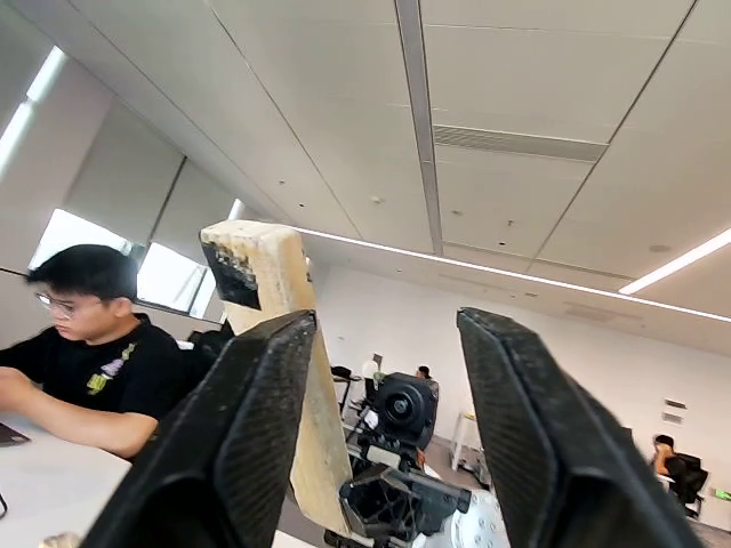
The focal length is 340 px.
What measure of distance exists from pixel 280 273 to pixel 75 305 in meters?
1.072

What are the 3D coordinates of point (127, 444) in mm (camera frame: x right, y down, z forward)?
(-592, 350, 821)

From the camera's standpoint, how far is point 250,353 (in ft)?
0.223

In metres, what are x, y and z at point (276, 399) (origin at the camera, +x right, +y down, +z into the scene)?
(-0.020, 0.021, 0.070)

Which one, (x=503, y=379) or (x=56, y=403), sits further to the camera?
(x=56, y=403)

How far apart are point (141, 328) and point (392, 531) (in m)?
1.109

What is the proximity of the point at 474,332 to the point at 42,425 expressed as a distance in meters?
1.085

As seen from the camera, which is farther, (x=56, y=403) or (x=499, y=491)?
(x=56, y=403)

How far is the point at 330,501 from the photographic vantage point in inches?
6.96

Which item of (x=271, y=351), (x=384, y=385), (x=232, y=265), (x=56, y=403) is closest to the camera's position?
(x=271, y=351)

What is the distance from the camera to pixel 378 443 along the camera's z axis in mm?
217

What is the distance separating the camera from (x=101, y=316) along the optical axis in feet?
3.057

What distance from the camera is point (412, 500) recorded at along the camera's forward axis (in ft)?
0.652

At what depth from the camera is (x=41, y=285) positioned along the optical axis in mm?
861

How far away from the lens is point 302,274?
12.9 cm

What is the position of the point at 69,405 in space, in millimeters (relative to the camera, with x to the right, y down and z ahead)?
(-722, 255, 809)

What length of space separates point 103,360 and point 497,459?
1.209m

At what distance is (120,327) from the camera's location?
3.269 ft

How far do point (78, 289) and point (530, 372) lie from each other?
1132mm

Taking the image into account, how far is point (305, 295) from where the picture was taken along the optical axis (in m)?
0.131

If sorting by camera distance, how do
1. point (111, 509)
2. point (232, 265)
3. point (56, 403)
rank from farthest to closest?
1. point (56, 403)
2. point (232, 265)
3. point (111, 509)

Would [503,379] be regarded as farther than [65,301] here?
No

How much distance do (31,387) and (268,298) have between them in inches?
40.51
